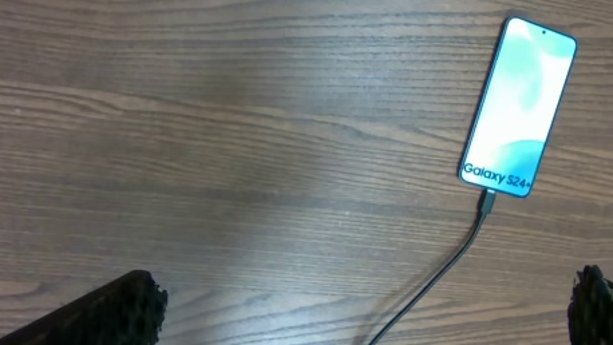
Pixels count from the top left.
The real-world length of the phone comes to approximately 0.16 m.
